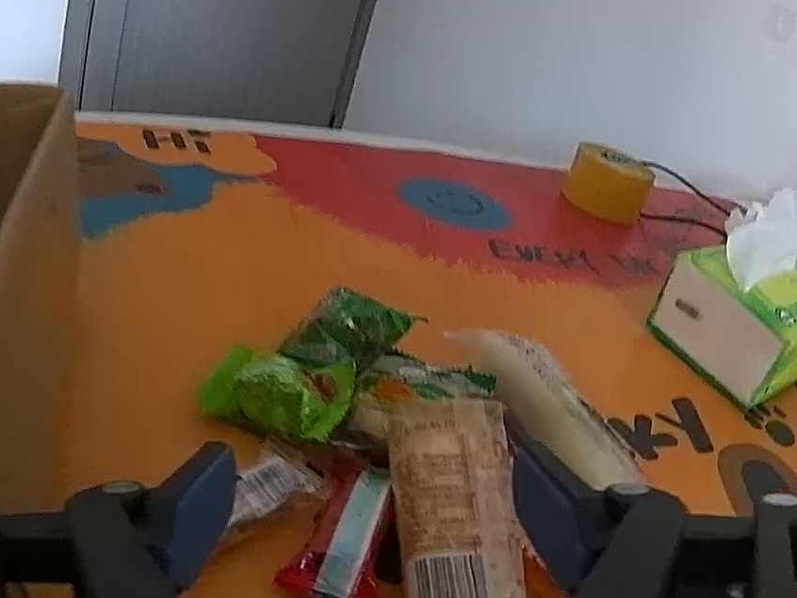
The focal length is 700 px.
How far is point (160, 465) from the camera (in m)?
0.252
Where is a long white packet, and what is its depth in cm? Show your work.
Position in the image: (549, 406)
Endpoints: (524, 431), (576, 389)
Size in pixels = √((576 - 524)² + (431 - 389)²) = 67 px
Physical size ≈ 3.0 cm
Distance from the camera = focal length · physical size / size in pixels = 700 · 3.0 / 67 = 31.3 cm
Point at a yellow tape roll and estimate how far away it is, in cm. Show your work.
Position in the image: (608, 179)
Endpoints: (568, 168), (645, 200)
Size in pixels = √((645 - 568)² + (200 - 168)²) = 83 px
Physical size ≈ 7.9 cm
Distance from the camera = focal length · physical size / size in pixels = 700 · 7.9 / 83 = 66.6 cm
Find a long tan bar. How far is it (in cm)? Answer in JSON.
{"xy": [457, 509], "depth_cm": 22.5}
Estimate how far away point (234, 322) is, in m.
0.344
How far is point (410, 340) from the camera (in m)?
0.371
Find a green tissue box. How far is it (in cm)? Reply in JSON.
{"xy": [747, 321], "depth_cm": 38.8}
